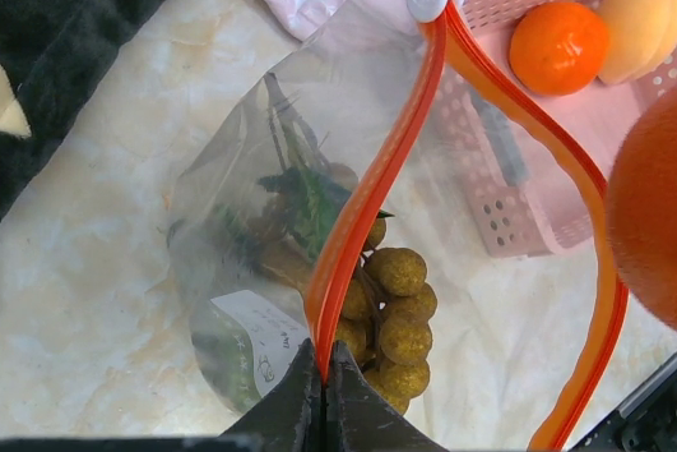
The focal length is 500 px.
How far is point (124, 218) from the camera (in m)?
0.339
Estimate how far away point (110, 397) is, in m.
0.327
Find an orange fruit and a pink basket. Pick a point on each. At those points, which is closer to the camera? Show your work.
Orange fruit: at (560, 42), depth ≈ 42.8 cm
Pink basket: at (528, 215), depth ≈ 37.2 cm
Comparison: 37.2 < 42.8
Answer: pink basket
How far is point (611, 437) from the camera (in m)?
0.481
